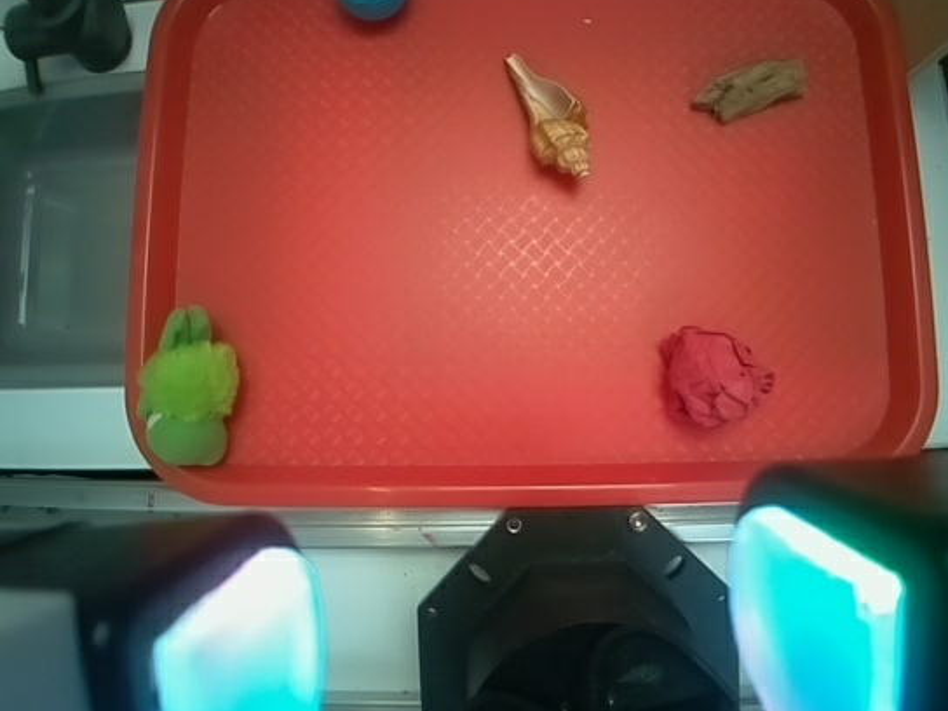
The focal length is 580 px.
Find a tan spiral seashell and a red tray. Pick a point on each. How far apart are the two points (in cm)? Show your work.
Tan spiral seashell: at (551, 115), depth ≈ 28.3 cm
Red tray: at (523, 467), depth ≈ 28.0 cm
Gap across the image ≈ 17.4 cm
Depth gap = 28.3 − 28.0 = 0.3 cm
Straight-line distance = √(gap across the image² + depth gap²) = √(17.4² + 0.3²) = 17.4 cm
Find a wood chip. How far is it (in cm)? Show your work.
Position in the image: (750, 89)
Opposite edges: (742, 69), (757, 111)
Apparent size = √((757 − 742)² + (111 − 69)²) = 45 px
Actual size ≈ 2.3 cm
Distance = focal length × actual size / apparent size = 580 × 2.3 / 45 = 29.6 cm
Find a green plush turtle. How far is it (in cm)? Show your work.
Position in the image: (189, 391)
Opposite edges: (172, 464), (203, 308)
Apparent size = √((203 − 172)² + (464 − 308)²) = 159 px
Actual size ≈ 7.4 cm
Distance = focal length × actual size / apparent size = 580 × 7.4 / 159 = 27.0 cm
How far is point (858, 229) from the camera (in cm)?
29.6
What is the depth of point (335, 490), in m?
0.26
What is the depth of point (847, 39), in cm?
30.6
